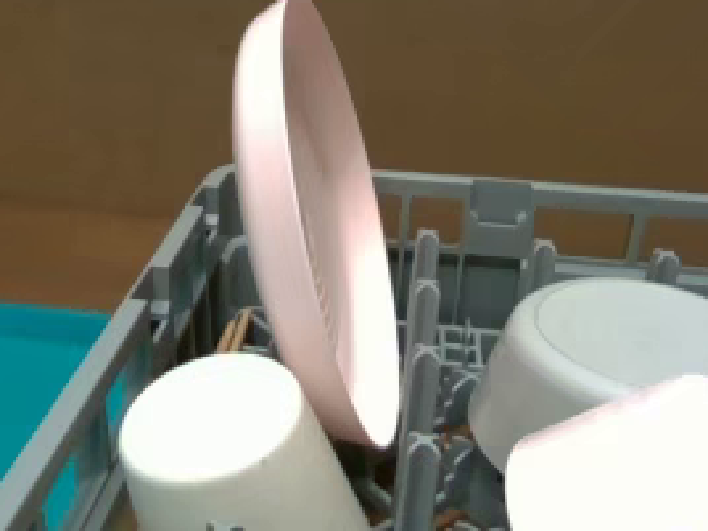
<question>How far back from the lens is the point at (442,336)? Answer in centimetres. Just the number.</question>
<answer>47.5</answer>
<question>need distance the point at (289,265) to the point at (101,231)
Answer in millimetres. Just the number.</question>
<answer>388</answer>
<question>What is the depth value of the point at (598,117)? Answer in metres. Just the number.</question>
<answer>0.584</answer>
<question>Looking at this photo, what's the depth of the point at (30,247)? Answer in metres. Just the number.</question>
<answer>0.584</answer>
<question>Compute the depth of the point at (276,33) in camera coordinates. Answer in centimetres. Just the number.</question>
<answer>28.4</answer>
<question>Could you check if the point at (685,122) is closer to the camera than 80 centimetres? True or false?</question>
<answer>True</answer>
